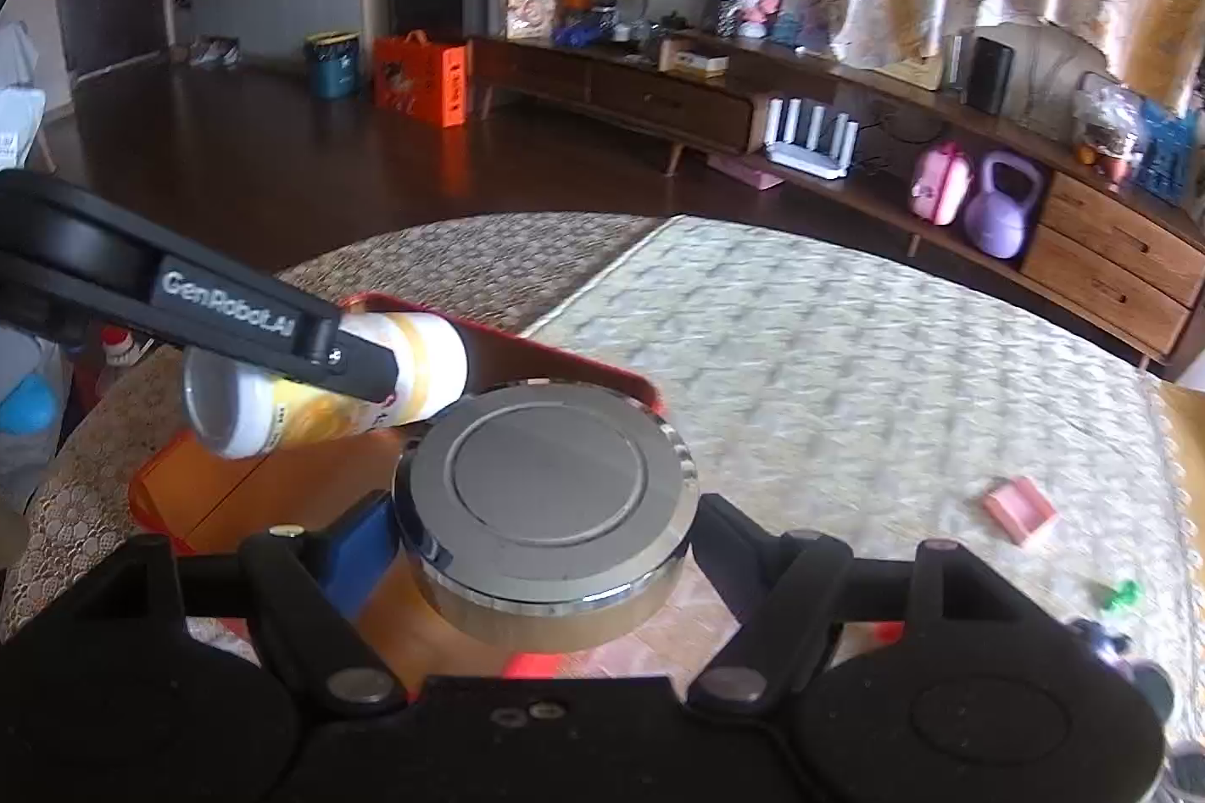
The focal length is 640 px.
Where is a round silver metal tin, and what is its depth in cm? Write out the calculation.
Pixel: (546, 490)
Endpoints: (407, 552), (697, 476)
Size in the image = sqrt((697 - 407)^2 + (552 - 476)^2) = 300 px
Actual size: about 5.6 cm
Depth = focal length * actual size / size in the image = 640 * 5.6 / 300 = 11.9 cm
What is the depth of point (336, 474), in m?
0.32
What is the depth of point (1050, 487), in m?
0.32
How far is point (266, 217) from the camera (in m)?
1.69
